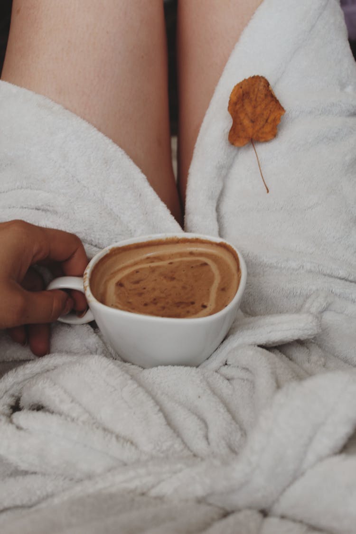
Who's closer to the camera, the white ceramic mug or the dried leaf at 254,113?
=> the white ceramic mug
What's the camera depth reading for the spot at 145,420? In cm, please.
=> around 40.5 centimeters
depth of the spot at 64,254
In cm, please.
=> around 47.0 centimeters
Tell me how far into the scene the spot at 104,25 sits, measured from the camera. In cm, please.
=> around 54.1 centimeters
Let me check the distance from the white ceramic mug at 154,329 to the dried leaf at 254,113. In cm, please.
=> around 21.7 centimeters
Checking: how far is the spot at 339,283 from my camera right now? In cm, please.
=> around 48.9 centimeters
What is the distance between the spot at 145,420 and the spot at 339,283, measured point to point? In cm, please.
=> around 18.4 centimeters
